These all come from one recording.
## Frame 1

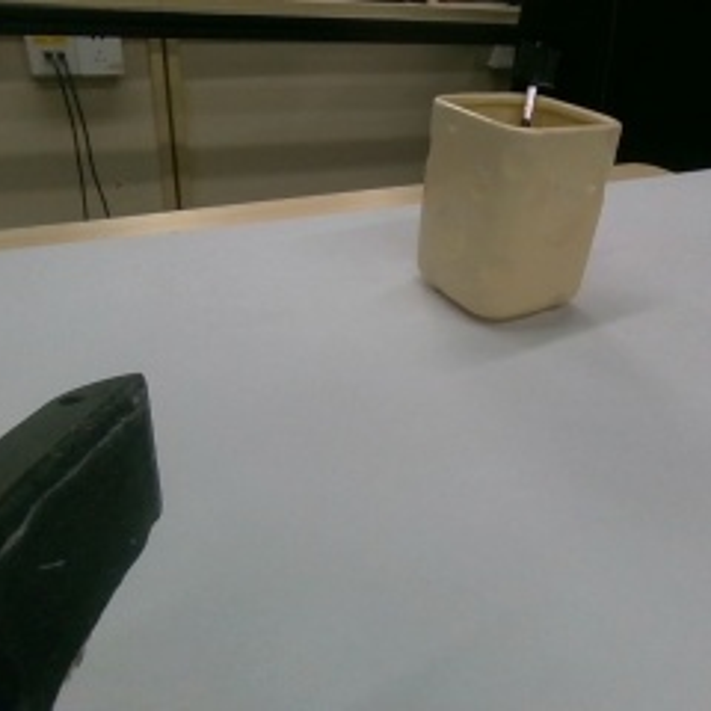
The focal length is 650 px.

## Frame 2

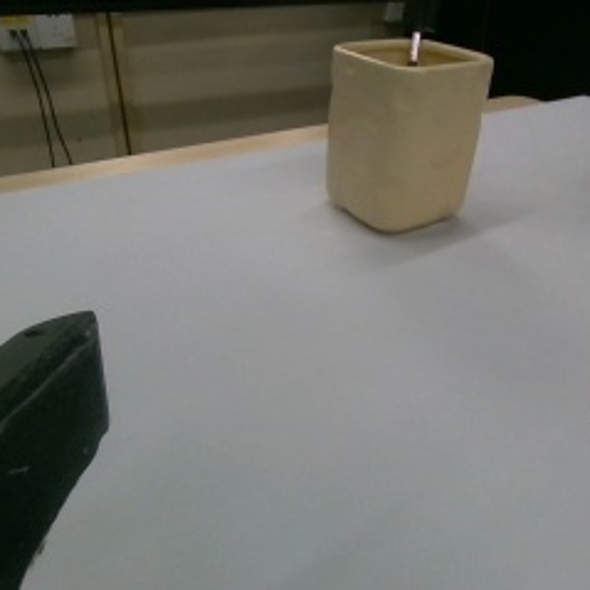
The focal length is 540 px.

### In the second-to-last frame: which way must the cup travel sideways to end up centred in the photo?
left

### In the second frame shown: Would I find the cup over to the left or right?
right

